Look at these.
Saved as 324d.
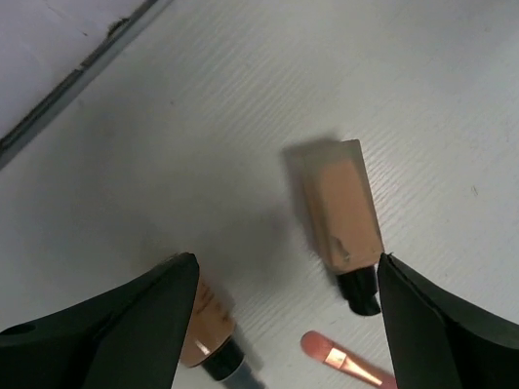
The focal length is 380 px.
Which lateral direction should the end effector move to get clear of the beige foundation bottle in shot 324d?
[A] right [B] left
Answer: B
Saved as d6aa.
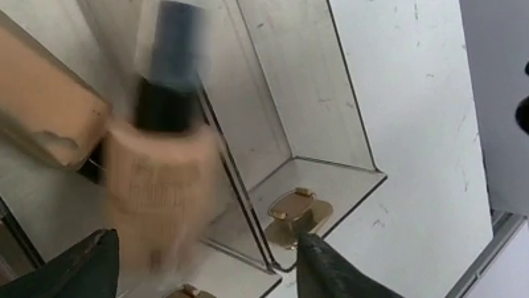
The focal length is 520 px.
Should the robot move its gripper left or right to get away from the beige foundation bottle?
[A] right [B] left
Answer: A
